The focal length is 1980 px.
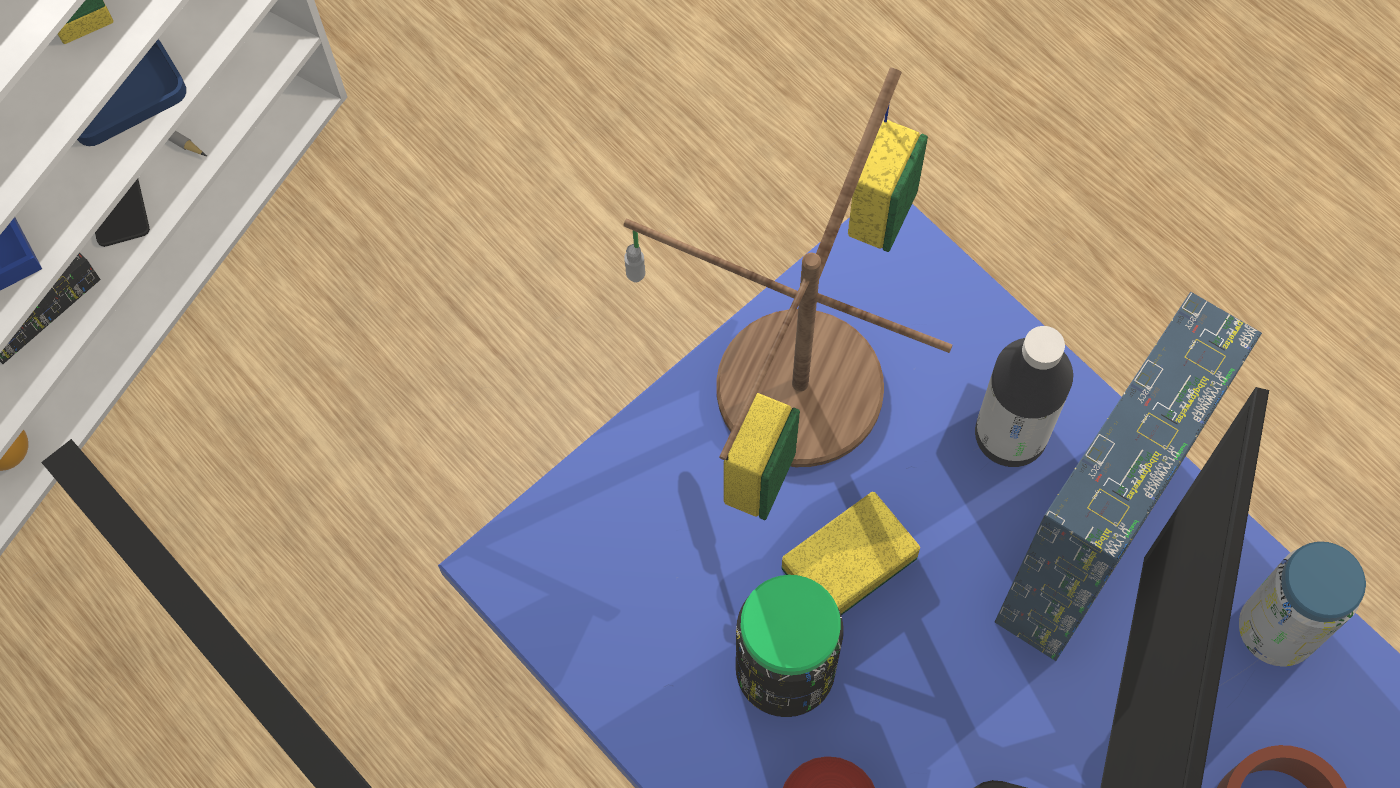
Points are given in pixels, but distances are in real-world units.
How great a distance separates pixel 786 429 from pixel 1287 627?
41.0cm

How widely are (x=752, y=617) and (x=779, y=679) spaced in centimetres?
5.0

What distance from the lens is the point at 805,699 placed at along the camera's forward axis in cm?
150.4

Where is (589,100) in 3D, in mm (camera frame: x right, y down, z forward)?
(-157, -418, 2817)

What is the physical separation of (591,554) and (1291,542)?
4.192 feet

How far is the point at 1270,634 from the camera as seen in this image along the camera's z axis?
4.960ft

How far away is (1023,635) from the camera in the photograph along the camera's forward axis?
1.565 m

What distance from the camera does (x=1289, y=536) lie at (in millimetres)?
2561

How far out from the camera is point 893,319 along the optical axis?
1684 mm

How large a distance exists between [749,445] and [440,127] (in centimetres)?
150.1

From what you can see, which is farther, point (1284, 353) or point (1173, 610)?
point (1284, 353)

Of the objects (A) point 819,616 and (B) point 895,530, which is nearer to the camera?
(A) point 819,616

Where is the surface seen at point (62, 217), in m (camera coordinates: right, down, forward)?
(-0.768, -0.213, 2.384)

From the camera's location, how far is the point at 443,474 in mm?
2607

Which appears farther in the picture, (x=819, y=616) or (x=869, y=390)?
(x=869, y=390)

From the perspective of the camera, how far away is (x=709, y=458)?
1.638 meters

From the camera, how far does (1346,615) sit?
1.445 m
